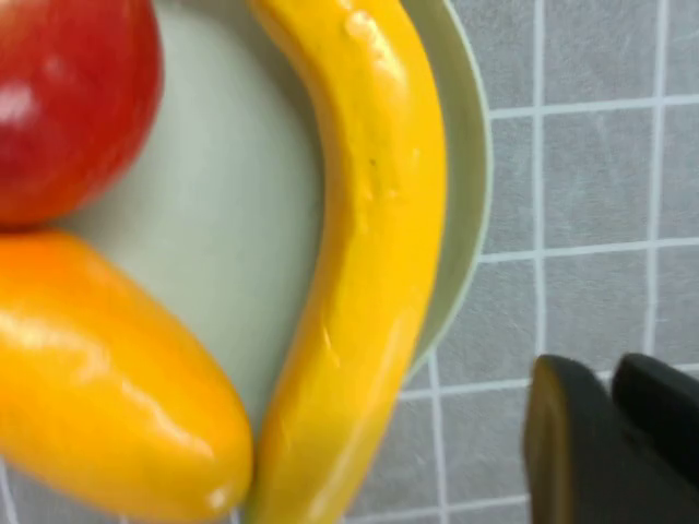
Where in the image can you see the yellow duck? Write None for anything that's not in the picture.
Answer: None
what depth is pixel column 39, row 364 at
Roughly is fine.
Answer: 152 mm or so.
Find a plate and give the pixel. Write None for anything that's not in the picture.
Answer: column 463, row 164
